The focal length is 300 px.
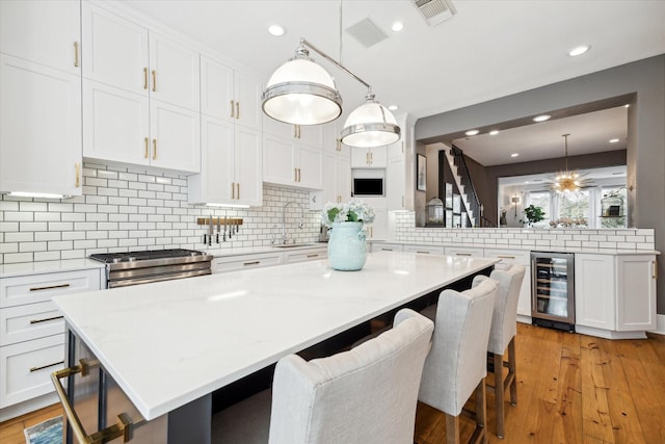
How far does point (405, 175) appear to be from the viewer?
178 inches

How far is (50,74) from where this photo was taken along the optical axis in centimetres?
204

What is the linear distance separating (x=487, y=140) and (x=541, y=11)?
3.92 meters

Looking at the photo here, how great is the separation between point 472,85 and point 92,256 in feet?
13.9

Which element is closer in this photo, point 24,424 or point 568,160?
point 24,424

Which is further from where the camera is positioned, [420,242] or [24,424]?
[420,242]

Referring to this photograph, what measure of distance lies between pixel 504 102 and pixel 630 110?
1.26 m

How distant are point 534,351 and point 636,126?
2.58m

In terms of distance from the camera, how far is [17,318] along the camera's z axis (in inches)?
69.1

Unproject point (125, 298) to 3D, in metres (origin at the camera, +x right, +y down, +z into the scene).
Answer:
(-0.80, 0.30, 1.14)

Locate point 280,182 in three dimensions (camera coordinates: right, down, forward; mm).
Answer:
(-641, -482, 3641)

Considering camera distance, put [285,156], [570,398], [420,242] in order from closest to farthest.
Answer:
1. [570,398]
2. [285,156]
3. [420,242]

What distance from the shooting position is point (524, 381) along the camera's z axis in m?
2.22

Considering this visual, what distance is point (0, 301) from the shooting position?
170 centimetres

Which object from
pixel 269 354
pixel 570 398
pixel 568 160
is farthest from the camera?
pixel 568 160

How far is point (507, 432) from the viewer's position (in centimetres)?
168

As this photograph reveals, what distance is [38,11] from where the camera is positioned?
2008 millimetres

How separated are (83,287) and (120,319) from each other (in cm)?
150

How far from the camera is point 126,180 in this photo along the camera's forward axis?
8.71ft

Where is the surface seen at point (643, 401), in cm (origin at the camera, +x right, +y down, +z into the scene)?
(203, 117, 195)

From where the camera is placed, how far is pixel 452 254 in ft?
13.2

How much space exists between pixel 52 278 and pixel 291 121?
1.80 meters
